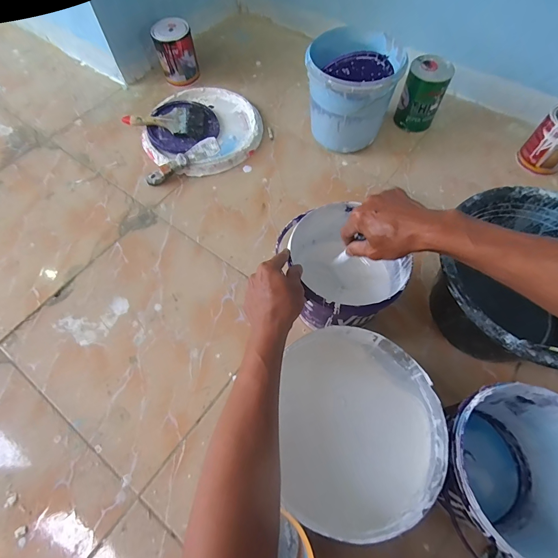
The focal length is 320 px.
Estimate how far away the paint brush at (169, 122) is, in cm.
86.0
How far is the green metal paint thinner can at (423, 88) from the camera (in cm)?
81.8
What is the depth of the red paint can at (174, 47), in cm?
91.0
